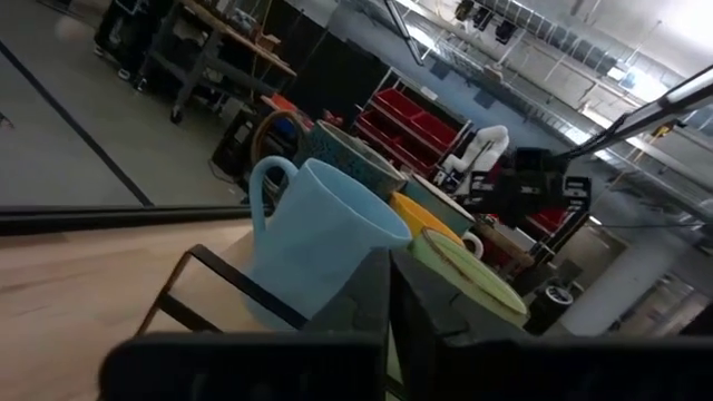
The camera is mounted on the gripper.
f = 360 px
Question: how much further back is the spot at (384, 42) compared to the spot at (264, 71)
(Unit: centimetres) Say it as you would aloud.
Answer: seventy-nine centimetres

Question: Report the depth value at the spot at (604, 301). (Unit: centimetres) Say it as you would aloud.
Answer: four hundred sixty-six centimetres

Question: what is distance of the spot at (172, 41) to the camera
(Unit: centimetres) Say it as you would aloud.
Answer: three hundred sixty-four centimetres

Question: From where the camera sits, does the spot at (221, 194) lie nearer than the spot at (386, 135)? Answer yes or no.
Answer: yes

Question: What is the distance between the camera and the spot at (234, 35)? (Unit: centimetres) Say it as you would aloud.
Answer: three hundred fifty centimetres

